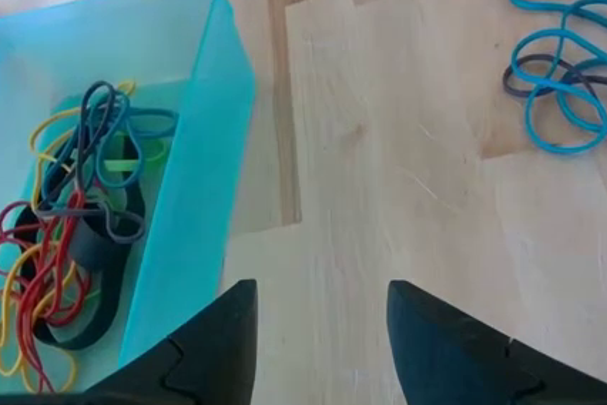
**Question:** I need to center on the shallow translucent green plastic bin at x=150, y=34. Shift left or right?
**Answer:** Left.

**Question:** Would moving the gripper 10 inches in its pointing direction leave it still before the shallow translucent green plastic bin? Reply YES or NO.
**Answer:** NO.

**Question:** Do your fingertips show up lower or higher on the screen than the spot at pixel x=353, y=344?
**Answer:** Higher.

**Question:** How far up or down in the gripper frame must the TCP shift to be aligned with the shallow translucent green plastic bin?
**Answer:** Up: 2.6 inches.

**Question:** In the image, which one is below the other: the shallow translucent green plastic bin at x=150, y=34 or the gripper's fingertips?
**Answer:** The gripper's fingertips.

